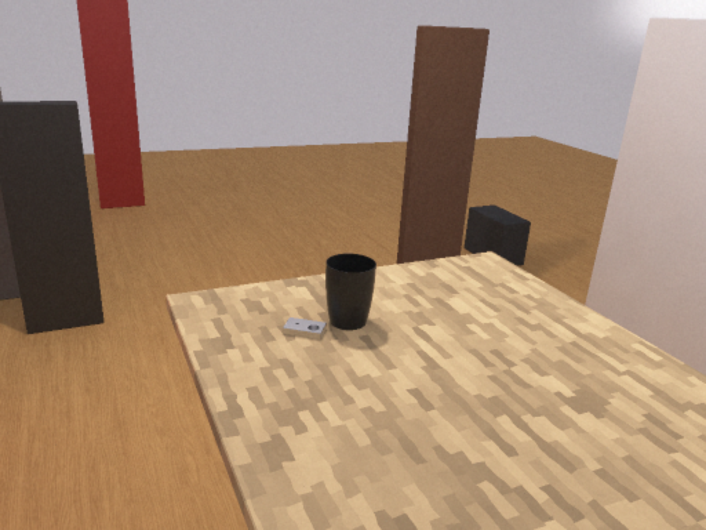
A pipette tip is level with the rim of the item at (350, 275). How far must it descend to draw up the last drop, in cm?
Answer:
10.8 cm
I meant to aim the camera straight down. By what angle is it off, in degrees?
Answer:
67 deg
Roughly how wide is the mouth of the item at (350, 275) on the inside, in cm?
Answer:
8.5 cm
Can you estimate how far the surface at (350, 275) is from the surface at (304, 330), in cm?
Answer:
12.5 cm
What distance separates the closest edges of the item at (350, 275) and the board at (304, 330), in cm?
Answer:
1.3 cm
